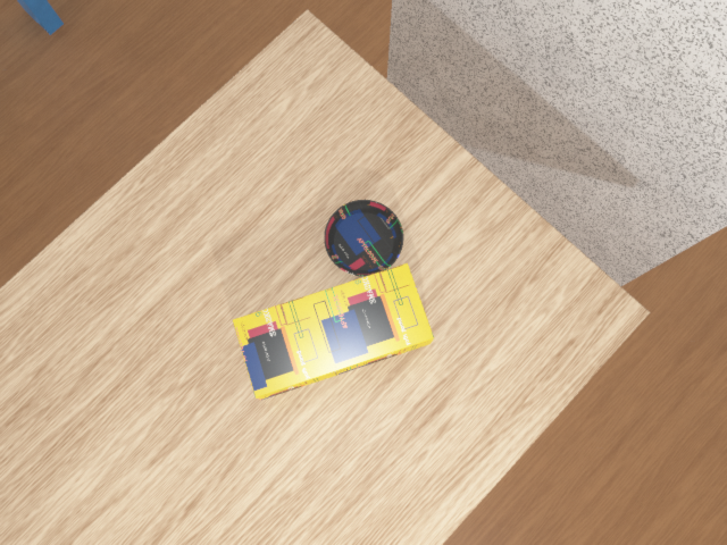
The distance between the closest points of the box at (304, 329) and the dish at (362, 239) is 0.5 cm.
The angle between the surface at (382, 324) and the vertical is 90 degrees.
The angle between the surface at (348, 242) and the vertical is 90 degrees.
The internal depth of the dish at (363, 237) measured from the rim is 1.8 cm.
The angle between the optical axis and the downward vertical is 13 degrees.
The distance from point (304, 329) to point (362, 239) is 15.6 cm.
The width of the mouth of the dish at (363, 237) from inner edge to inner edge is 10.0 cm.
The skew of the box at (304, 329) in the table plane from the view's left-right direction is 18 degrees.
